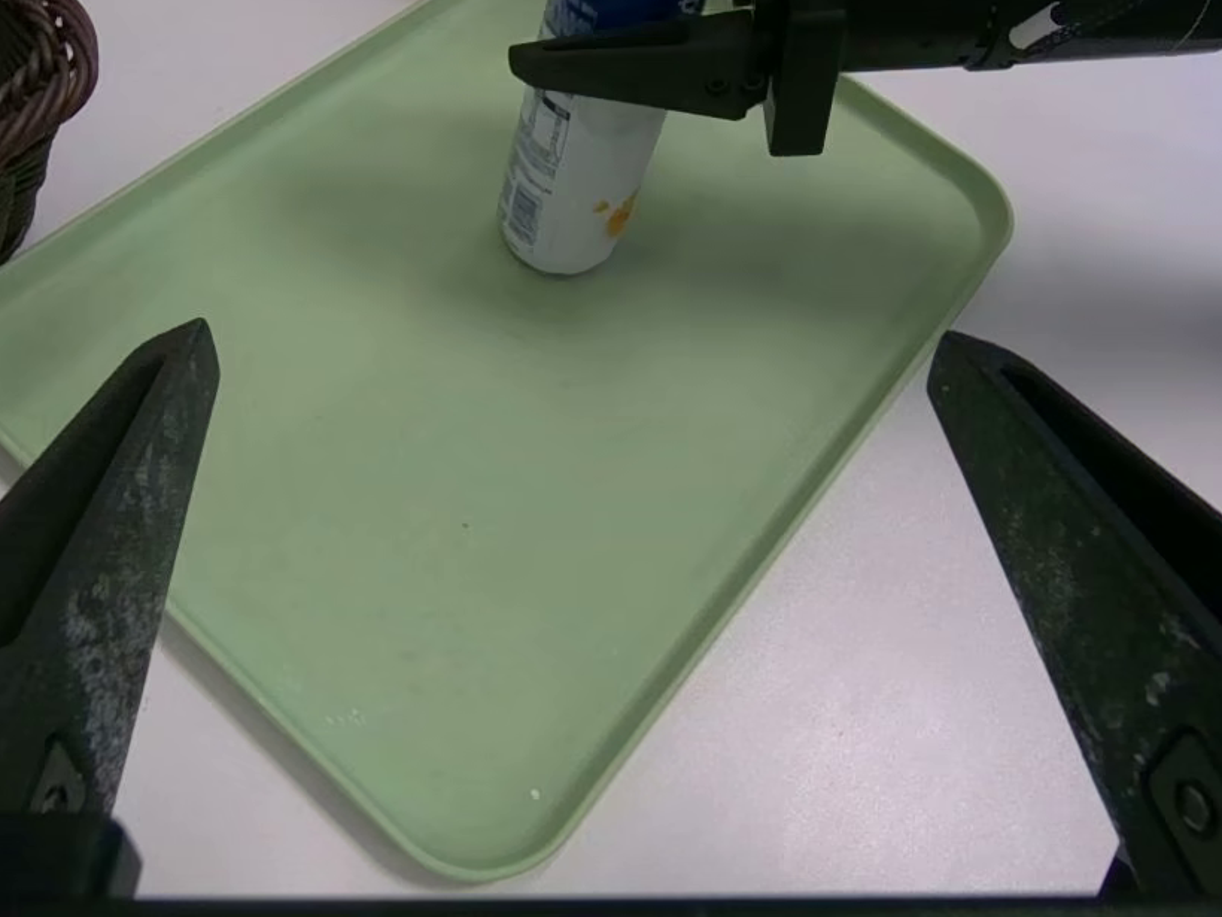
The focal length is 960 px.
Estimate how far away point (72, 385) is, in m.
0.334
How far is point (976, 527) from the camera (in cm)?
36.1
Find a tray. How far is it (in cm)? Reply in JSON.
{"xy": [528, 452], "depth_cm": 34.7}
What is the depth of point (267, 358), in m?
0.350
